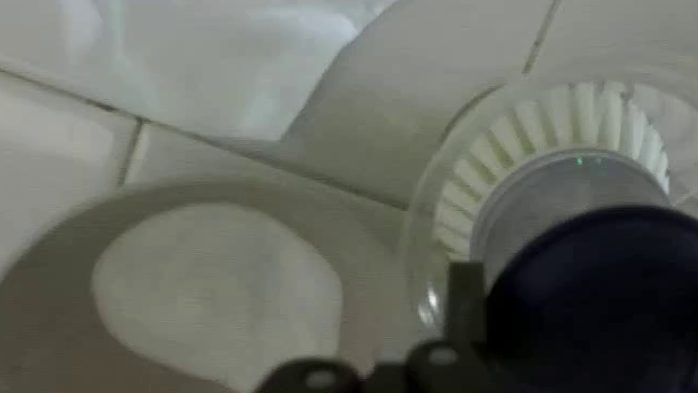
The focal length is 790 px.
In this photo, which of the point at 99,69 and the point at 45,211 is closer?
the point at 99,69

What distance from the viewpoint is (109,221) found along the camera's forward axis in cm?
23.0

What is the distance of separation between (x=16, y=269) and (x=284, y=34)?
0.094m

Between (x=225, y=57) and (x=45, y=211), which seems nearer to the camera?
(x=225, y=57)

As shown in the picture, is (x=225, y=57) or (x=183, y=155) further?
(x=183, y=155)

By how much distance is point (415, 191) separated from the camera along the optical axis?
27.2 centimetres

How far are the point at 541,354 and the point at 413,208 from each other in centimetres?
12.0

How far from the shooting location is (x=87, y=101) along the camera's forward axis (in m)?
0.263

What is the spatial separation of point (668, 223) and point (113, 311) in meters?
0.183

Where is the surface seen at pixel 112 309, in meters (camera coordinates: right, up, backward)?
(-0.074, -0.036, -0.266)

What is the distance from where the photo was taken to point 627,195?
16.5 cm

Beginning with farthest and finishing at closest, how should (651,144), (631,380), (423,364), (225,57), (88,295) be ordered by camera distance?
1. (88,295)
2. (225,57)
3. (651,144)
4. (631,380)
5. (423,364)

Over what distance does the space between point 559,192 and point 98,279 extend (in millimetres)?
151

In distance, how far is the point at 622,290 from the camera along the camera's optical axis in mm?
145

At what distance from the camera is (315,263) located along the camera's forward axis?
10.43 inches

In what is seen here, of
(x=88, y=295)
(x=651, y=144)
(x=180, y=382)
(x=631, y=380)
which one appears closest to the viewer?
(x=631, y=380)

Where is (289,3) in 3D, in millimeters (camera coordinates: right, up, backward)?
(-16, 54, -230)

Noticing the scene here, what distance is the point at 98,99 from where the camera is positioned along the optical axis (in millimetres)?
263

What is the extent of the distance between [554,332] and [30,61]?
186 millimetres

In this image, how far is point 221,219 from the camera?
0.854 ft

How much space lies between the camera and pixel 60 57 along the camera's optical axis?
25.9cm

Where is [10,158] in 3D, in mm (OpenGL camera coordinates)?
(-104, 11, -268)

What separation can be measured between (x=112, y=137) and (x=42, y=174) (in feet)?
0.083
